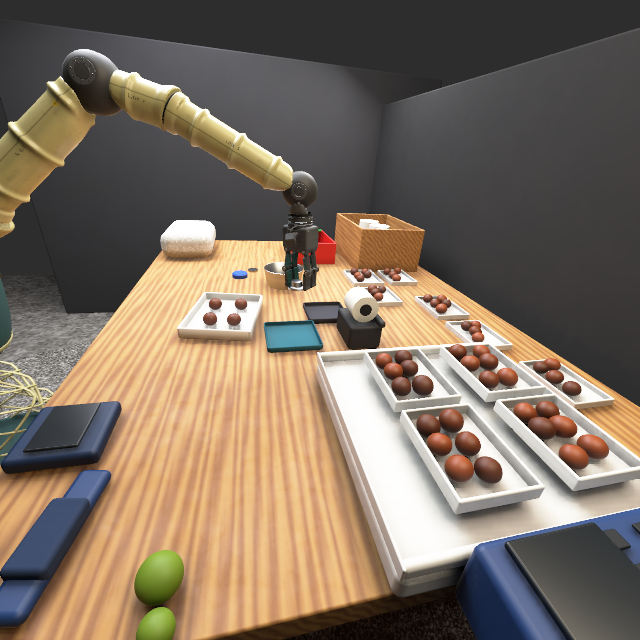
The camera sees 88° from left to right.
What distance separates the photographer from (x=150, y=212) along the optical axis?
2388mm

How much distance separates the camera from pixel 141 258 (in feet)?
8.250

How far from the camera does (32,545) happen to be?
41.5 cm

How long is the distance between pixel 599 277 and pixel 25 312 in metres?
3.507

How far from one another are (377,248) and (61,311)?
2.565 metres

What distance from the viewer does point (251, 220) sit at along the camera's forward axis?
2.565m

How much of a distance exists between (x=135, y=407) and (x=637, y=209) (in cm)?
135.3

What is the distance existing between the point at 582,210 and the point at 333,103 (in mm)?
1906

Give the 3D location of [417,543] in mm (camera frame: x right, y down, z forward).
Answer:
(129, 295, 434)

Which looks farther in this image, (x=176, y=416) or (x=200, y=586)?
(x=176, y=416)

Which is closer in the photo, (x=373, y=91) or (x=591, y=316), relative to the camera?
(x=591, y=316)

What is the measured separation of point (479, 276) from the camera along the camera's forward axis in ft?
4.901

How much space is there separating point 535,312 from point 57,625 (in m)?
1.431

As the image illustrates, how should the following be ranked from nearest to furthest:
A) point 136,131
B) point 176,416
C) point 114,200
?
point 176,416, point 136,131, point 114,200

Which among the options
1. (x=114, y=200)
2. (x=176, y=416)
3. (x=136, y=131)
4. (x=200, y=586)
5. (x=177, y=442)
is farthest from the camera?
(x=114, y=200)

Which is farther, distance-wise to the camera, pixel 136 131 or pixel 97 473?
pixel 136 131

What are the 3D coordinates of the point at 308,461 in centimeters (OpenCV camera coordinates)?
(-2.1, 25.8, 59.9)

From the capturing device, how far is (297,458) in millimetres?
604

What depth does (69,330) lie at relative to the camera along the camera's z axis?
93.03 inches

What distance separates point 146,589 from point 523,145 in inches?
63.51

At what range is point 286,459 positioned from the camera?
0.600m

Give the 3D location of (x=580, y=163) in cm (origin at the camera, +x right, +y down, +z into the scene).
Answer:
(81.9, -49.2, 103.3)

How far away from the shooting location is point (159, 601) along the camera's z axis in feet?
1.252
